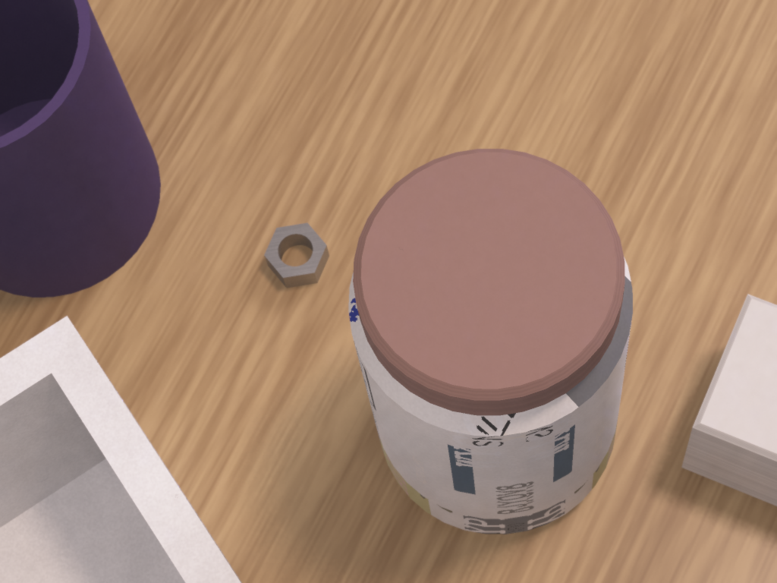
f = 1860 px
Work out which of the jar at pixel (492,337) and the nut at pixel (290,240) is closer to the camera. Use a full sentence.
Checking the jar at pixel (492,337) against the nut at pixel (290,240), the one with less depth is the jar.

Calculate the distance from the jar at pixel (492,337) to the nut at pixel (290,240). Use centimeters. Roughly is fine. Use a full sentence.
As the crow flies, the jar at pixel (492,337) to the nut at pixel (290,240) is 15cm.

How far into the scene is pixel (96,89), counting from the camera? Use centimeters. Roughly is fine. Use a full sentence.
From the lens, pixel (96,89) is about 48cm away.

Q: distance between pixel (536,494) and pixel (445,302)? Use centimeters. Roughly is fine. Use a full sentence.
Pixel (536,494) and pixel (445,302) are 8cm apart.

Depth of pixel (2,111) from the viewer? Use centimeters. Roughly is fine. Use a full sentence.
From where the picture was taken, pixel (2,111) is about 57cm away.

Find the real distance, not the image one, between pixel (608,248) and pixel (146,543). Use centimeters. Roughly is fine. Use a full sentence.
The straight-line distance between pixel (608,248) and pixel (146,543) is 17cm.

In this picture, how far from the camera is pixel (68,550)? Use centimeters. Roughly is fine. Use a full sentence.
From the lens, pixel (68,550) is about 52cm away.

